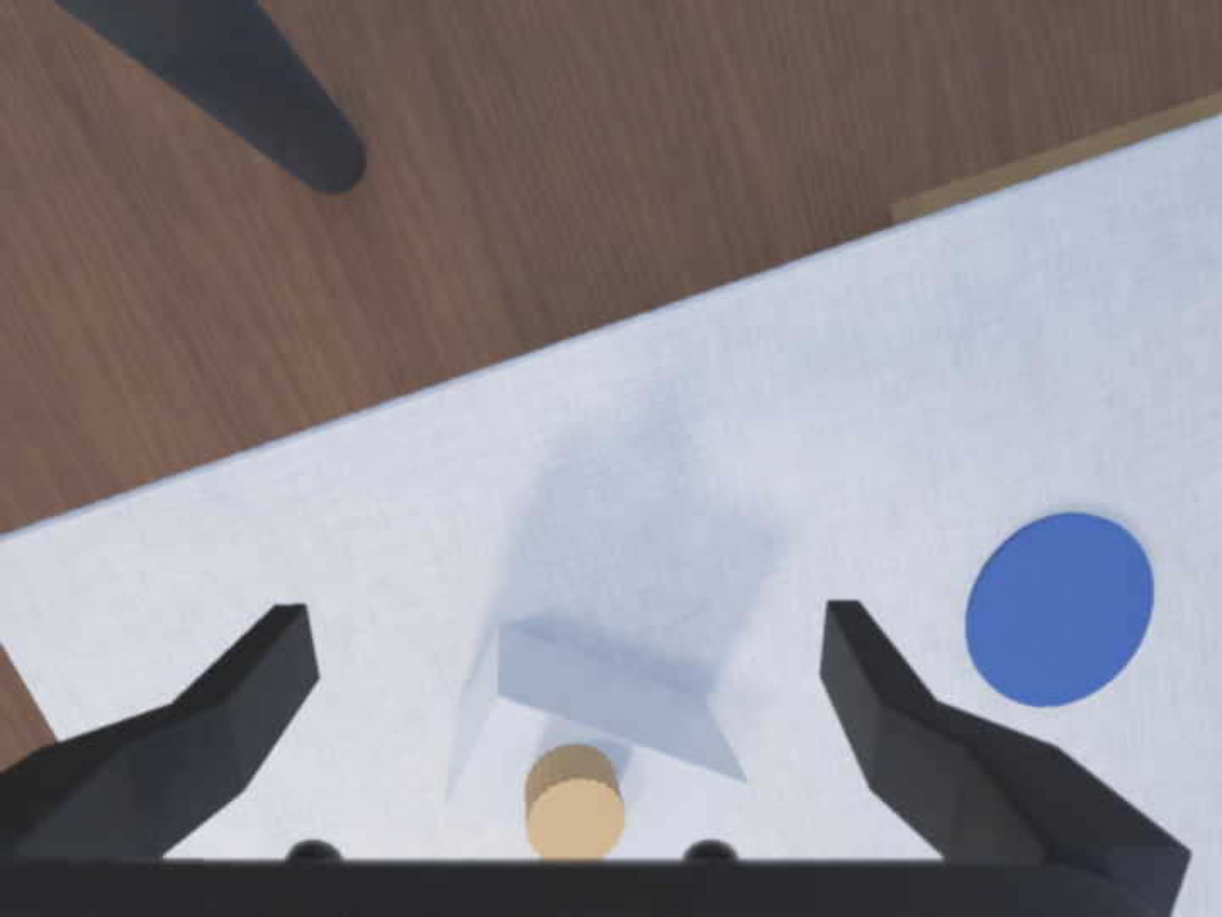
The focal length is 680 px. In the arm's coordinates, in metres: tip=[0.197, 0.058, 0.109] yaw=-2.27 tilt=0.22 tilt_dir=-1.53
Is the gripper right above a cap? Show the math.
Cap: at (572, 804)
Where the gripper would land: (530, 451)
Error right in the image ≈ 0.008 m
Error up in the image ≈ -0.109 m
Image right, in the arm's axes = (cos(yaw), sin(yaw)) = (cos(-2.27), sin(-2.27)) = (-0.644, -0.765)
Image up, in the arm's axes = (-sin(yaw), cos(yaw)) = (0.765, -0.644)
Move = error right × image right + error up × image up = 0.008 × (-0.644, -0.765) + (-0.109) × (0.765, -0.644) = (-0.089, 0.064) m
Target = tip + move = (0.197, 0.058) + (-0.089, 0.064) = (0.108, 0.122) m
Distance to move = √((-0.089)² + 0.064²) = 0.110 m
Lined up (within 0.02 m)? 0.110 ≥ 0.02, so no
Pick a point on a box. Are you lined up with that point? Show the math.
Box: at (606, 715)
Where the gripper would land: (530, 451)
Error right in the image ≈ 0.025 m
Error up in the image ≈ -0.098 m
Image right, in the arm's axes = (cos(yaw), sin(yaw)) = (cos(-2.27), sin(-2.27)) = (-0.644, -0.765)
Image up, in the arm's axes = (-sin(yaw), cos(yaw)) = (0.765, -0.644)
Move = error right × image right + error up × image up = 0.025 × (-0.644, -0.765) + (-0.098) × (0.765, -0.644) = (-0.091, 0.044) m
Target = tip + move = (0.197, 0.058) + (-0.091, 0.044) = (0.106, 0.102) m
Distance to move = √((-0.091)² + 0.044²) = 0.101 m
Lined up (within 0.02 m)? 0.101 ≥ 0.02, so no
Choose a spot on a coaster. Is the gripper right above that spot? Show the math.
Coaster: at (1059, 610)
Where the gripper would land: (530, 451)
Error right in the image ≈ 0.265 m
Error up in the image ≈ -0.091 m
Image right, in the arm's axes = (cos(yaw), sin(yaw)) = (cos(-2.27), sin(-2.27)) = (-0.644, -0.765)
Image up, in the arm's axes = (-sin(yaw), cos(yaw)) = (0.765, -0.644)
Move = error right × image right + error up × image up = 0.265 × (-0.644, -0.765) + (-0.091) × (0.765, -0.644) = (-0.240, -0.144) m
Target = tip + move = (0.197, 0.058) + (-0.240, -0.144) = (-0.043, -0.086) m
Distance to move = √((-0.240)² + (-0.144)²) = 0.280 m
Lined up (within 0.02 m)? 0.280 ≥ 0.02, so no
